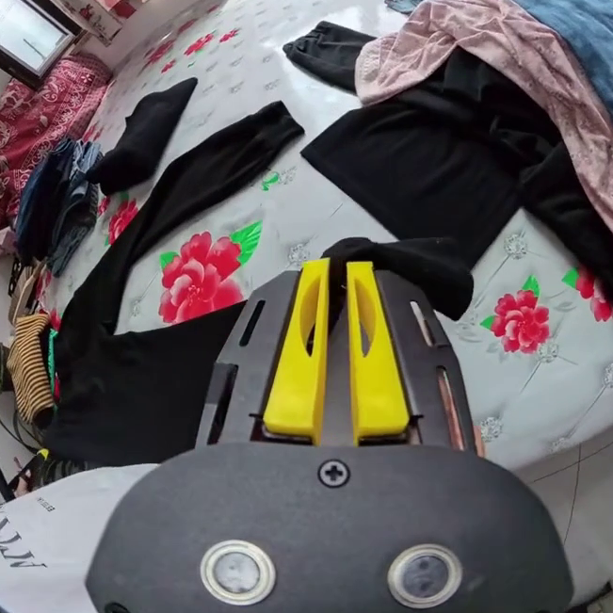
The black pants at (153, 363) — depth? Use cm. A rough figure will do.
44
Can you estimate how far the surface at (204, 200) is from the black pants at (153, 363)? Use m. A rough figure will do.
0.31
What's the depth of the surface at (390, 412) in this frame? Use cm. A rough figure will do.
6
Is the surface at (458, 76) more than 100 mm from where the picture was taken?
yes
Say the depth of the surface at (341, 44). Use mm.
382
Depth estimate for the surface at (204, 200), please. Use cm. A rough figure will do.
43
